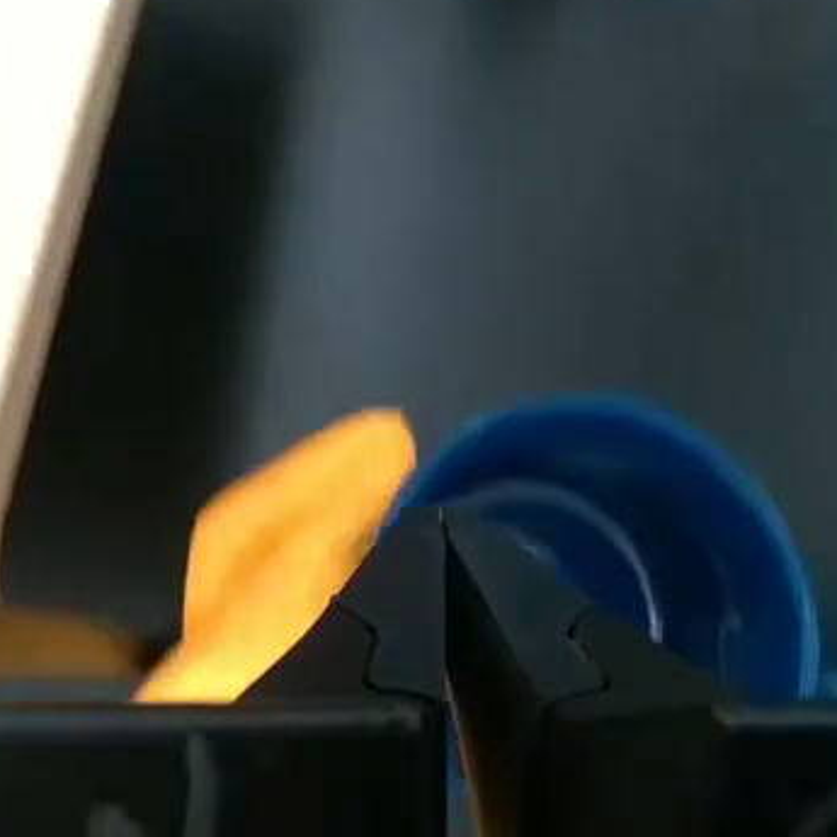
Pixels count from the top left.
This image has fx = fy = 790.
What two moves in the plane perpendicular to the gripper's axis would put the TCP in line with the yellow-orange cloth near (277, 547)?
Left by 3.8 cm; down by 6.9 cm
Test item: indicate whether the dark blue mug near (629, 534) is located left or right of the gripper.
Right
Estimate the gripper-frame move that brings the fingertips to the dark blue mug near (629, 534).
Right by 6.9 cm; down by 6.2 cm; forward by 11.4 cm
